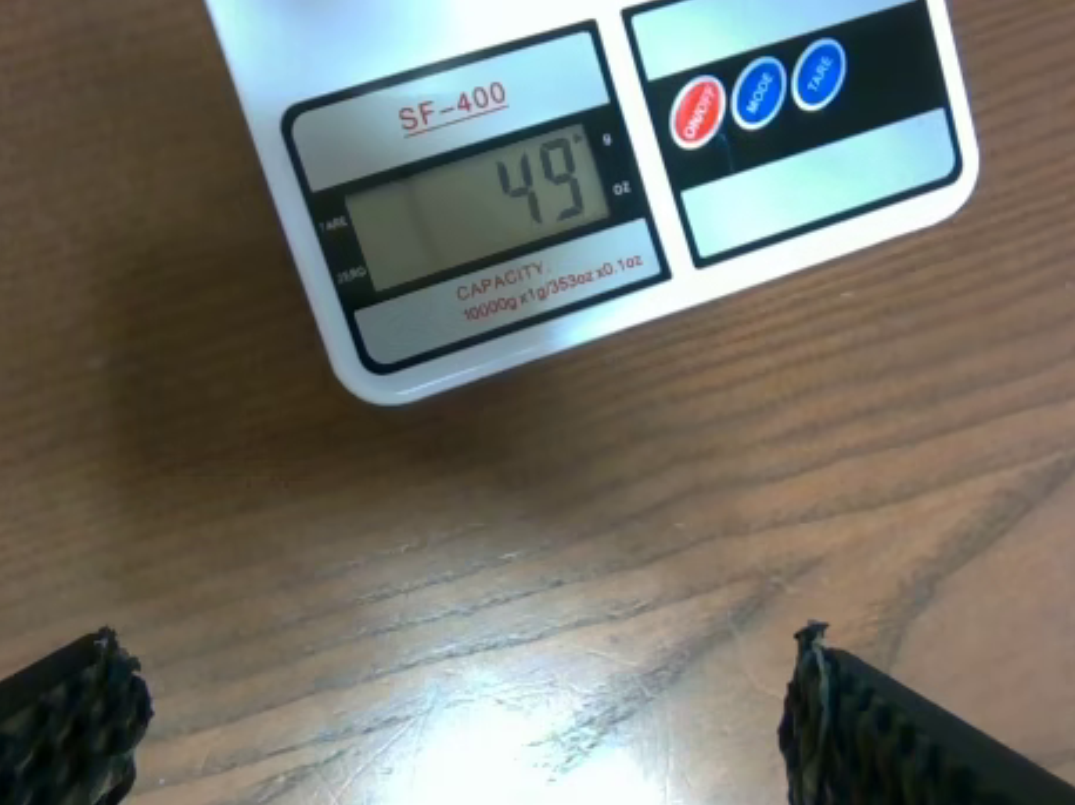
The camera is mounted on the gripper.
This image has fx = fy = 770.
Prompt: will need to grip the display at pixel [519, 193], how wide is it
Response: I'd say 1.9 cm.

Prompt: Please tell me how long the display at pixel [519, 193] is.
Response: That's around 5.1 cm.

